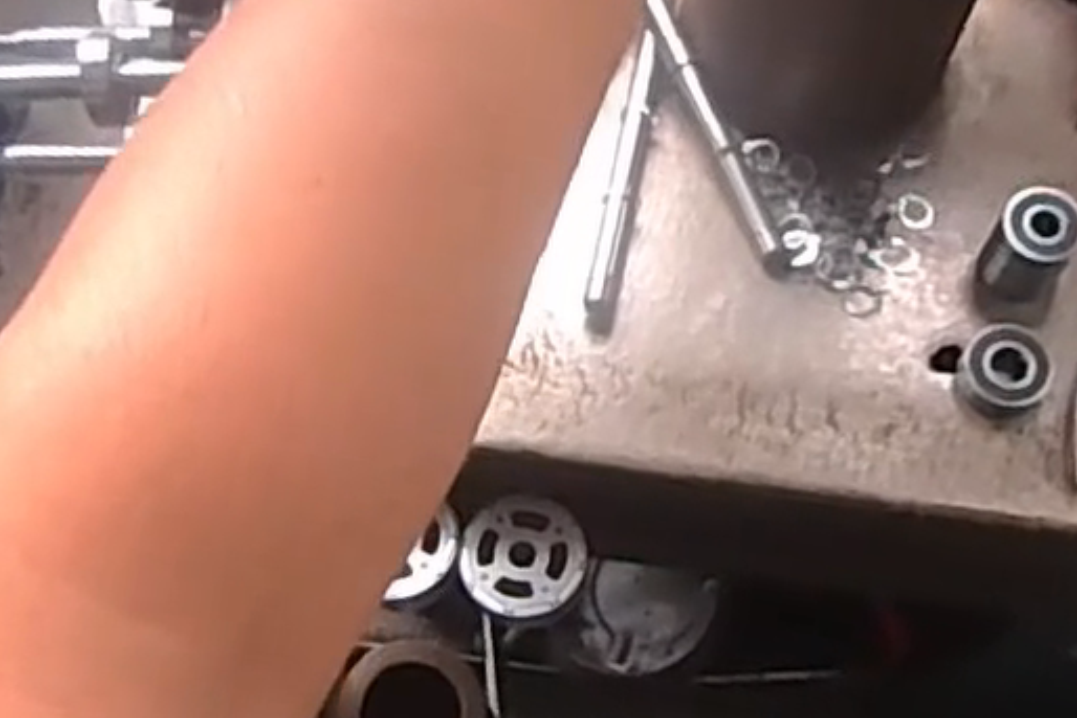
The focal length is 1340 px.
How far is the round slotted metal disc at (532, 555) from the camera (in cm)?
55.6
